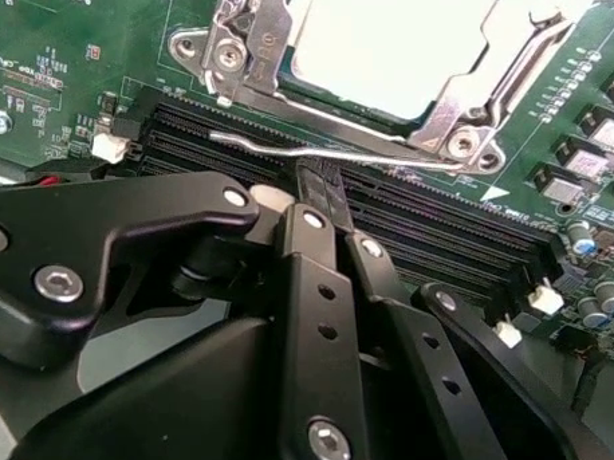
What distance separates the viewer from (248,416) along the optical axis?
72mm

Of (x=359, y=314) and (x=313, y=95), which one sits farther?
(x=313, y=95)

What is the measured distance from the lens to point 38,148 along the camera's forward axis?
0.17 meters

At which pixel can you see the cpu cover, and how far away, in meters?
[239,0], 0.129 meters

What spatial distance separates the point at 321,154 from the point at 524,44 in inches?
2.37

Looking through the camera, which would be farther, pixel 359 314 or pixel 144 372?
pixel 359 314

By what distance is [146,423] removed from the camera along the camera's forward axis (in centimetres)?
6.3

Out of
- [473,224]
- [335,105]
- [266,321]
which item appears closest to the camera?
[266,321]

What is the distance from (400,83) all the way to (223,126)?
5.1 centimetres

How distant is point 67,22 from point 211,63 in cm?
4.2

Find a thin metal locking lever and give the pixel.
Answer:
(373, 154)

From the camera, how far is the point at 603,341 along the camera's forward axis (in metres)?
0.21

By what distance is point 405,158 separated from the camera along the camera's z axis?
0.16m

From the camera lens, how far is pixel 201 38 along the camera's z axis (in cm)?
14.1

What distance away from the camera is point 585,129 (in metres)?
0.15

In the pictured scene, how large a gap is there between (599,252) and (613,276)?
1.5cm

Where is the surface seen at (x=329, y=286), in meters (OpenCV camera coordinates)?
(0.004, 0.010, 0.099)

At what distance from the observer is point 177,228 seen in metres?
0.10

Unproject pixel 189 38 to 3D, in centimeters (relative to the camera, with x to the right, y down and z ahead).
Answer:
(-3.2, -5.2, 14.1)
